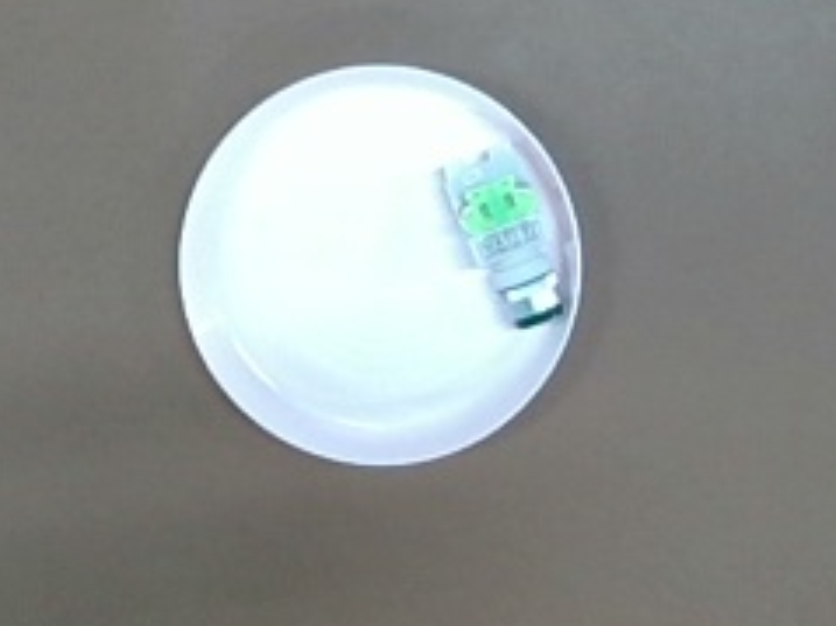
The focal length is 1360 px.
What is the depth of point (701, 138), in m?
0.634
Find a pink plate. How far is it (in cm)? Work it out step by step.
Pixel: (383, 267)
Edges: (176, 267), (582, 267)
Span in pixels = 582 − 176 = 406 px
Actual span ≈ 18.7 cm
Distance = focal length × actual span ÷ span in pixels = 1360 × 18.7 ÷ 406 = 62.6 cm
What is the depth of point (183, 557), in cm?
65.1
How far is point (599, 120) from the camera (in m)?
0.634
